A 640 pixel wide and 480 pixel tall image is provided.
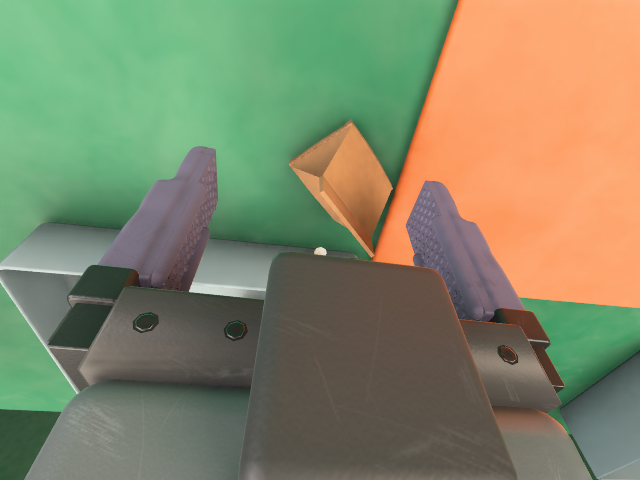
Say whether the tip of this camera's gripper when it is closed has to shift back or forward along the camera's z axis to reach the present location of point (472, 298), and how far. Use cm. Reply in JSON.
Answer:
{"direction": "back", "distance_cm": 5.5}

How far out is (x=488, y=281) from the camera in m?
0.106

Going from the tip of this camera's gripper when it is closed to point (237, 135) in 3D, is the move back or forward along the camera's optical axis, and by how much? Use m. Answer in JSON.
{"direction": "forward", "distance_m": 0.028}

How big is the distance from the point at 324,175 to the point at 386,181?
5.5 centimetres

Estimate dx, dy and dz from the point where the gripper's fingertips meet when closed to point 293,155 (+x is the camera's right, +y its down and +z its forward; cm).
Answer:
(-1.5, -2.6, 3.7)

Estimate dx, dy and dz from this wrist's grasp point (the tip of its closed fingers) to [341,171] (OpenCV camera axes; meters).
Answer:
(0.011, -0.011, 0.010)

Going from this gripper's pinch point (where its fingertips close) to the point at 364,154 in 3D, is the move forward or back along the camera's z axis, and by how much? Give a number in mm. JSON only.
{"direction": "forward", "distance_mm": 25}

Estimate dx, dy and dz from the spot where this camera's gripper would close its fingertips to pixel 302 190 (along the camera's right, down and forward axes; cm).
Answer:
(-1.1, -0.8, 5.2)

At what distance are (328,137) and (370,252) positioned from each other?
0.068 m

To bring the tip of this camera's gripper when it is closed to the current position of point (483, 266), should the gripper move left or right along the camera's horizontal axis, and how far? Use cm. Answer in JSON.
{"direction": "right", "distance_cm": 5.6}

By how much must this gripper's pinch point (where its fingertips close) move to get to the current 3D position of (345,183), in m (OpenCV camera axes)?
(0.013, -0.005, 0.011)

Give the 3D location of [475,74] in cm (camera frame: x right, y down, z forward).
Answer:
(7.6, -8.1, 16.1)

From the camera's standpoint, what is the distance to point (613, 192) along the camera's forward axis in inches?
8.10

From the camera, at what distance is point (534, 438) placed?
61 millimetres

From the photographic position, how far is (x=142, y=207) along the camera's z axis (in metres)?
0.106

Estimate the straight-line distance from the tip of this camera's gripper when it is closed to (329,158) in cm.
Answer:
2.9

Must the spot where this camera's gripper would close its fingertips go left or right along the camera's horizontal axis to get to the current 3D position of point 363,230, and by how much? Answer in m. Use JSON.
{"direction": "right", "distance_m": 0.024}

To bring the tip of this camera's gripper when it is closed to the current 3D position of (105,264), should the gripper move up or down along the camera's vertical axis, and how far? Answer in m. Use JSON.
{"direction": "down", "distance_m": 0.030}

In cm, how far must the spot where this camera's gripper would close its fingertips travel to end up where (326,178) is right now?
0.7

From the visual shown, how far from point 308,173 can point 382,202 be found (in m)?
0.050
